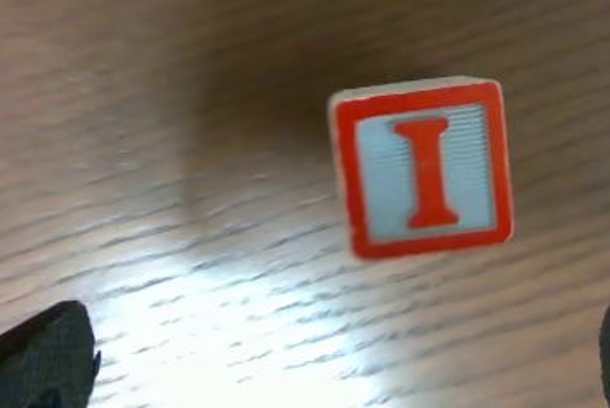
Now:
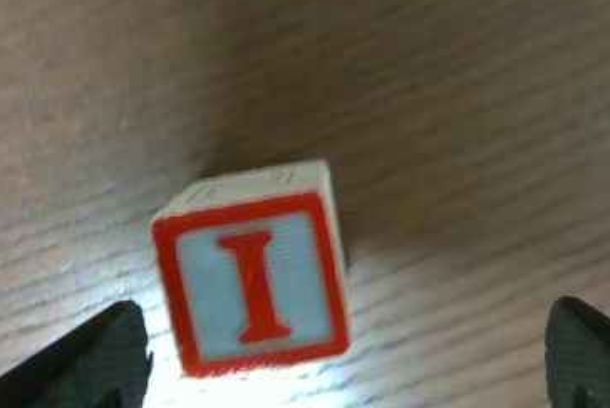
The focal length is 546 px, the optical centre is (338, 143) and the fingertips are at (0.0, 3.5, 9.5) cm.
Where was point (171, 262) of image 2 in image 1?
[349, 146]
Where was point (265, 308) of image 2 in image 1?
[436, 194]
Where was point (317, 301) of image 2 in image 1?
[484, 189]
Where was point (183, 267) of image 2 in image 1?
[360, 151]
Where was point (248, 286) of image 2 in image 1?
[421, 171]
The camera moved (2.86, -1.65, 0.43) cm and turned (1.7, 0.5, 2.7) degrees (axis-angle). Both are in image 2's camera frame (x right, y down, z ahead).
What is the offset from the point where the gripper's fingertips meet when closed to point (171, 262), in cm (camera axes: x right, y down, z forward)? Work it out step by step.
In image 1: (349, 146)
Lens distortion: small
Corrected for the turn = (349, 146) rotated by (-1.7, -0.5, -2.7) degrees = (345, 162)
Parallax in x = 345 - 171 = 174 px
Pixels from centre = 345 - 338 = 7 px
Depth = (focal length * move right - pixels from centre * move ahead) / parallax = (546 * 2.86 - 7 * 0.43) / 174 = (1561.56 - 3.01) / 174 = 1558.55 / 174 = 9.0 cm
Right of the camera = (x - centre x) * depth / focal length = (171 - 338) * 9.0 / 546 = -2.8 cm
Down from the camera = (y - centre y) * depth / focal length = (262 - 143) * 9.0 / 546 = 2.0 cm
From the fingertips = (right, down, depth) - fingertips = (-2.8, 2.0, 9.0) - (0.0, 3.5, 9.5) = (-2.8, -1.5, -0.5) cm
Between the fingers? maybe
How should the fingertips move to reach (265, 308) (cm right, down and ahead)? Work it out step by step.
In image 1: (436, 194)
Lens distortion: small
Corrected for the turn = (436, 194) rotated by (-1.7, -0.5, -2.7) degrees = (434, 206)
Parallax in x = 434 - 265 = 169 px
Pixels from centre = 434 - 338 = 96 px
Depth = (focal length * move right - pixels from centre * move ahead) / parallax = (546 * 2.86 - 96 * 0.43) / 169 = (1561.56 - 41.28) / 169 = 1520.28 / 169 = 9.0 cm
Right of the camera = (x - centre x) * depth / focal length = (265 - 338) * 9.0 / 546 = -1.2 cm
Down from the camera = (y - centre y) * depth / focal length = (308 - 143) * 9.0 / 546 = 2.7 cm
From the fingertips = (right, down, depth) - fingertips = (-1.2, 2.7, 9.0) - (0.0, 3.5, 9.5) = (-1.2, -0.8, -0.5) cm
Between the fingers? yes
